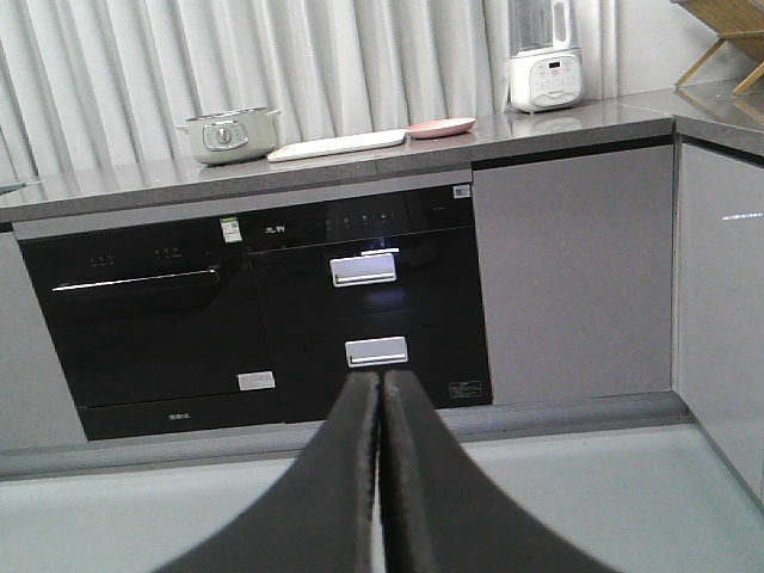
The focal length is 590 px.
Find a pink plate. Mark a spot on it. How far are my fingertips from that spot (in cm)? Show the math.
Where the fingertips would meet: at (382, 415), depth: about 12.0 cm
Pink plate: at (442, 128), depth: about 154.9 cm
Forward = object depth - fingertip depth = 154.9 - 12.0 = 142.9 cm
Right of the fingertips: about 15.8 cm
Down from the fingertips: about -39.8 cm
Distance = sqrt(forward^2 + right^2 + down^2) = sqrt(142.9^2 + 15.8^2 + (-39.8)^2) = 149.2 cm
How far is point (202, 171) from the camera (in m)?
1.628
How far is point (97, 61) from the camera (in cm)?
201.1
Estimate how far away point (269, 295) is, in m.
1.561
